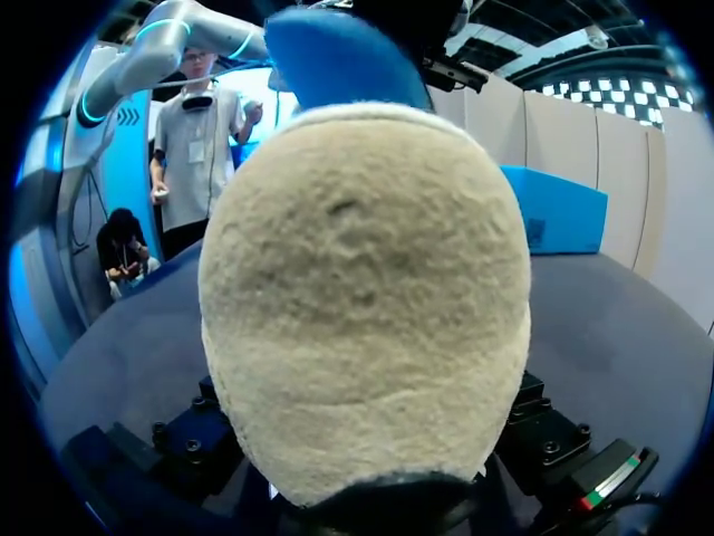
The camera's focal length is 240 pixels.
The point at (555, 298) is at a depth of 20.7 cm.
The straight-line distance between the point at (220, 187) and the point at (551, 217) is 110.2 cm.
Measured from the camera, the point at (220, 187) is 79.4 cm away.
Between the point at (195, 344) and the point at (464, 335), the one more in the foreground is the point at (464, 335).
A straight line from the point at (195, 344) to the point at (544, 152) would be 250.3 cm long.
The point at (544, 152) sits 151.6 cm from the camera.
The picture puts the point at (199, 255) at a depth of 36.1 cm.
